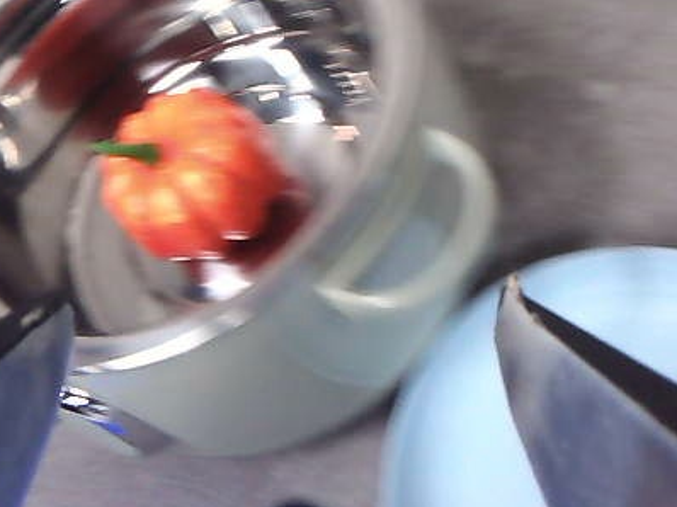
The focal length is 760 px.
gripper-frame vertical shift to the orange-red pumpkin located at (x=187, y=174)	0.055 metres down
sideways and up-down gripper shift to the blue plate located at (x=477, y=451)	0.081 metres right / 0.160 metres down
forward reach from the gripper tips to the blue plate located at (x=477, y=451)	0.143 metres
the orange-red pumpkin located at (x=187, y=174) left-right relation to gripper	left
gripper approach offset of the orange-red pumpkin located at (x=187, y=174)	0.195 metres
